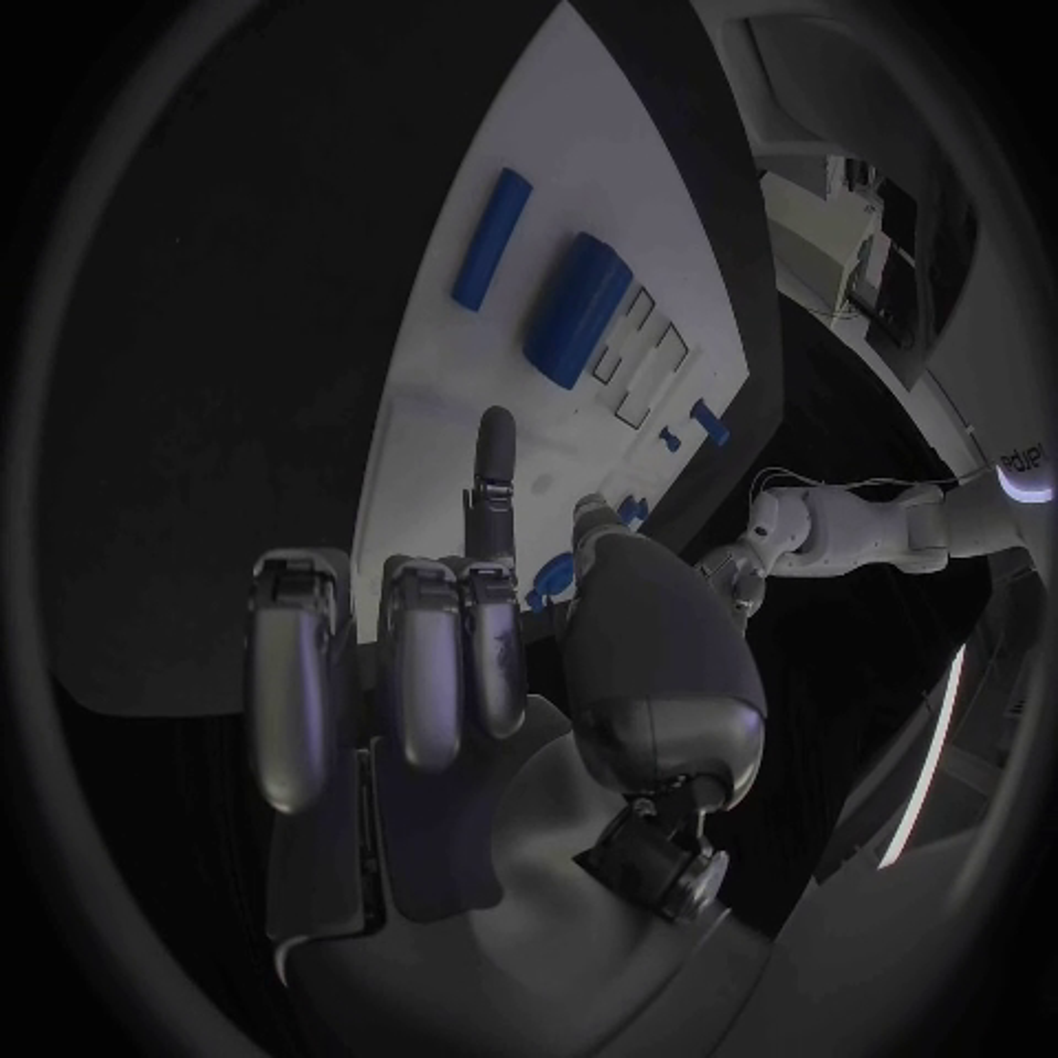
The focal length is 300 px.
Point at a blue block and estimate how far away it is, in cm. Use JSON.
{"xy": [589, 285], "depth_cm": 11.8}
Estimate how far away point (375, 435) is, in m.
0.14
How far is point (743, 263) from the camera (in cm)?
17.8
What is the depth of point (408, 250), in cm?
9.9
